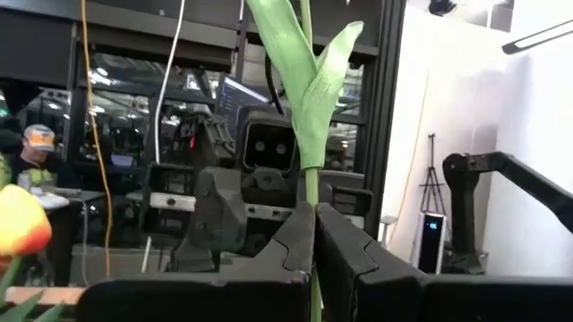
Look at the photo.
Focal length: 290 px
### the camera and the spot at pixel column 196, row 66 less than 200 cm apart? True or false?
false

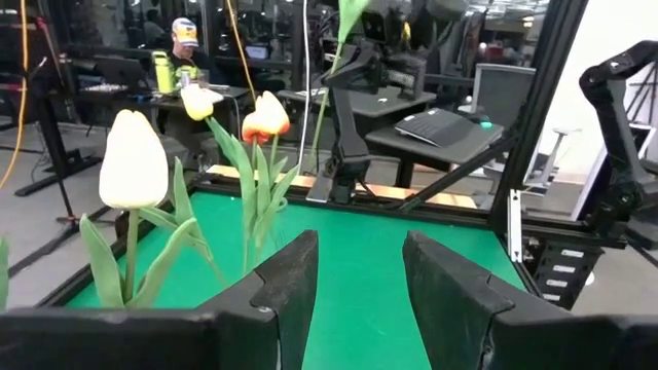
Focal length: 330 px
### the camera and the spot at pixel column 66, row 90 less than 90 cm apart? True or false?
false

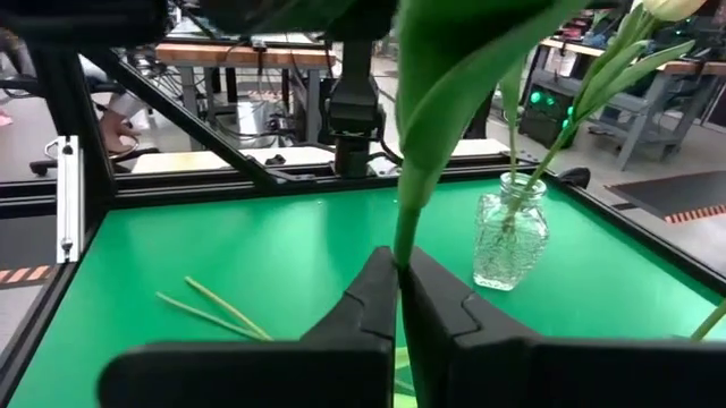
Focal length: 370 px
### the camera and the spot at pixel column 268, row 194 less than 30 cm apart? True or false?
false

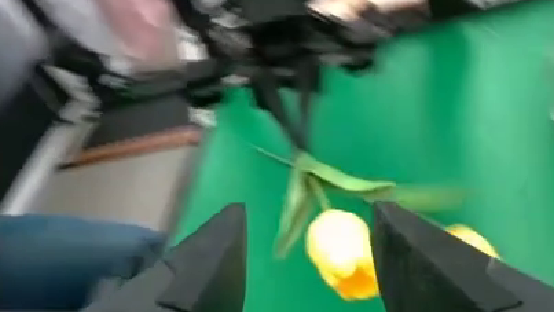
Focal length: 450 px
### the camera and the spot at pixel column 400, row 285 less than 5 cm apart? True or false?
false

